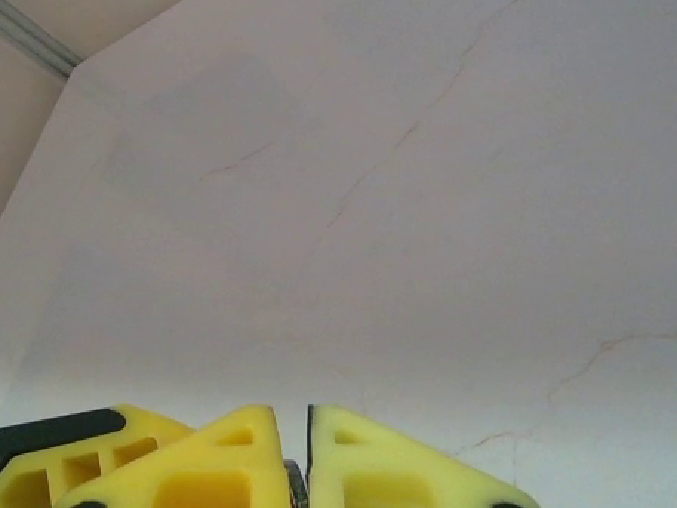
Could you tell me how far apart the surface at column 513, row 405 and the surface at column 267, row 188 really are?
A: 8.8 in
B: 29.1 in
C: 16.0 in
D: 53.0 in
A
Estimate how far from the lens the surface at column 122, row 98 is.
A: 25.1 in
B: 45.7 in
A
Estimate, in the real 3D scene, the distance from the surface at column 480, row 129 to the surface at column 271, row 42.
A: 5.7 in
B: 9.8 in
B
